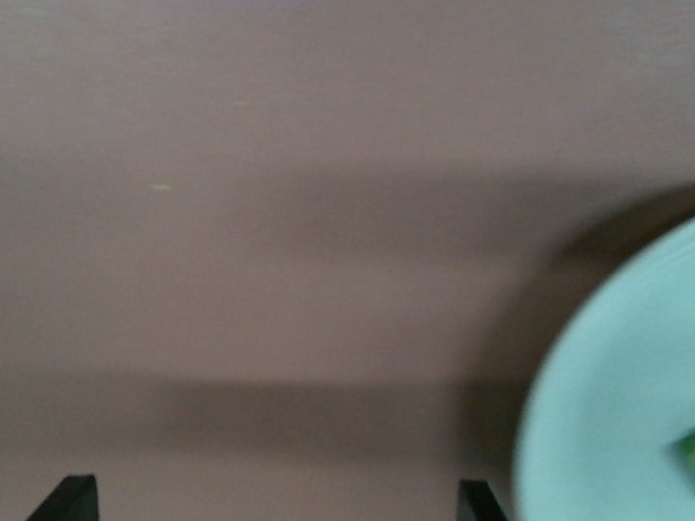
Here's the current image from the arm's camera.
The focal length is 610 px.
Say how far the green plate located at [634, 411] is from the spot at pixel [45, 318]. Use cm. Roughly 22.4 centimeters.
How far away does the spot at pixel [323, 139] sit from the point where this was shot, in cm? Roughly 20.9 centimeters.
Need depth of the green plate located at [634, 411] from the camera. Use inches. Roughly 9.2 inches.
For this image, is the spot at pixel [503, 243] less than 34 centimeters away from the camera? Yes.
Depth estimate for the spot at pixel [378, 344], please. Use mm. Roughly 229 millimeters.
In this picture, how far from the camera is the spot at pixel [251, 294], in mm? Roughly 222 millimeters.
